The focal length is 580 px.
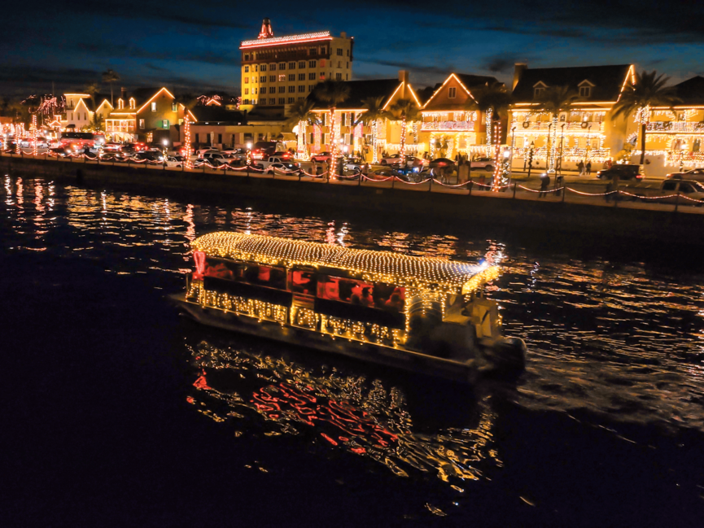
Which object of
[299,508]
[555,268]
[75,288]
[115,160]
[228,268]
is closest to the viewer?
[299,508]

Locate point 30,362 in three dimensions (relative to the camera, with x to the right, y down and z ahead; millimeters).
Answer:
(-6697, 2051, 12053)

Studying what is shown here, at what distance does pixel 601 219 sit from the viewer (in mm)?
27732

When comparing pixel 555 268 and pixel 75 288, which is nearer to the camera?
pixel 75 288

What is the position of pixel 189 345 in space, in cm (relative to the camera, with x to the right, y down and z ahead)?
(-363, 182, 1294)

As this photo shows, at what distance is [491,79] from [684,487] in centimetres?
6452

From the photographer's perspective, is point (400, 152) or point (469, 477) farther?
point (400, 152)

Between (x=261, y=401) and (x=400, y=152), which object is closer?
(x=261, y=401)

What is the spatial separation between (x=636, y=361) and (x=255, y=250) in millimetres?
8648

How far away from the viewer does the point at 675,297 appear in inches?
716

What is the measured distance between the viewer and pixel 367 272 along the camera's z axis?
11369 mm

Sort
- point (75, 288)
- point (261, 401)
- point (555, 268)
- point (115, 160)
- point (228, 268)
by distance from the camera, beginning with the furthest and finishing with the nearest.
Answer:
1. point (115, 160)
2. point (555, 268)
3. point (75, 288)
4. point (228, 268)
5. point (261, 401)

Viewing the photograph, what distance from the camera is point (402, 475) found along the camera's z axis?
27.7ft

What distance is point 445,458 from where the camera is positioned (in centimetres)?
891

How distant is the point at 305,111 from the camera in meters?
70.4

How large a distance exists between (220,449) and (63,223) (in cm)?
2502

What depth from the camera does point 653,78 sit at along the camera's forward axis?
5066 centimetres

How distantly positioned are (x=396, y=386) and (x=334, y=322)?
188 cm

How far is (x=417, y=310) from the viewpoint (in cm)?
1097

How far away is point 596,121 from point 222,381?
53.0 m

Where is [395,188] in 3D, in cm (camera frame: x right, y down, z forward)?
(267, -468, 3592)

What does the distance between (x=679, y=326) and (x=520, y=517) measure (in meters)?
10.1

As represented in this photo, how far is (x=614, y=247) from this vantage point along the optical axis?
25.7m
